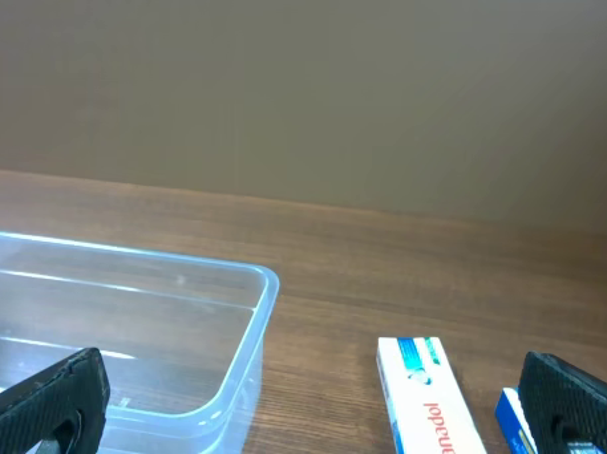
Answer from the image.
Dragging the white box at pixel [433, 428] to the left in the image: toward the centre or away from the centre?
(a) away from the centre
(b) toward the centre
b
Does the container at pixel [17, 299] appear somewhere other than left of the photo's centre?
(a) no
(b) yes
a
